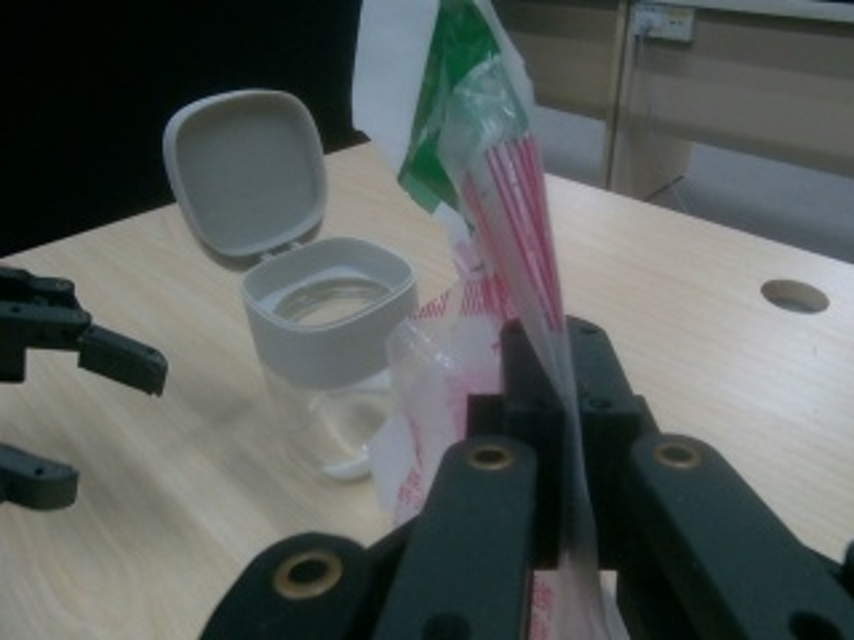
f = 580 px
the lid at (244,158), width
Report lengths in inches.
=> about 3 in
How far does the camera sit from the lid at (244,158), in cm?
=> about 27 cm
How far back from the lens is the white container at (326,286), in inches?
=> about 12 in
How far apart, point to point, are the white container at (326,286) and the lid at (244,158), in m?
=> about 0.07 m
